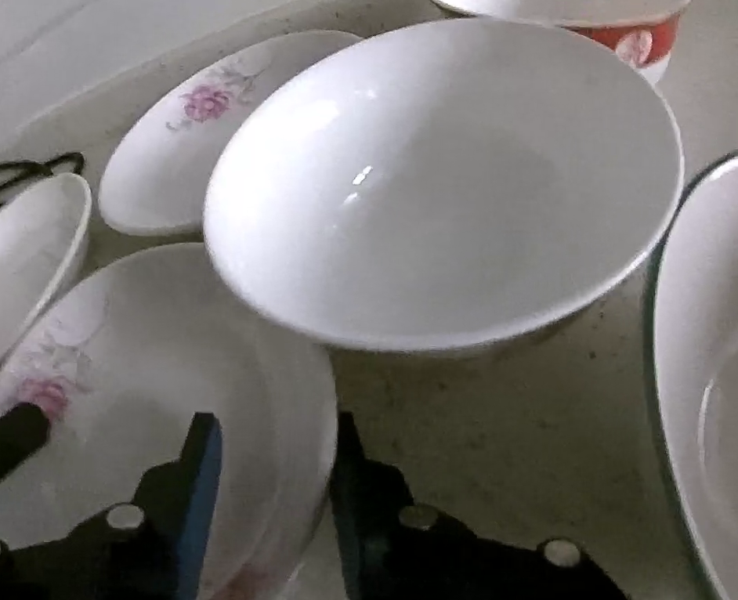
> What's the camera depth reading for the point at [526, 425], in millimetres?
approximately 136 mm
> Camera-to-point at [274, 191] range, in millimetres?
approximately 137 mm
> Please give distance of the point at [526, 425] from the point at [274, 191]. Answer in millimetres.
approximately 102 mm
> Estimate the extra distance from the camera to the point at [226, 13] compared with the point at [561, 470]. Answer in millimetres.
approximately 143 mm
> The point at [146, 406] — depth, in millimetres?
approximately 166 mm
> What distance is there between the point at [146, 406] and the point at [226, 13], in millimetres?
approximately 253 mm
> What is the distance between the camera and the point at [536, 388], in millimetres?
approximately 142 mm
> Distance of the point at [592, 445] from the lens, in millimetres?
approximately 126 mm
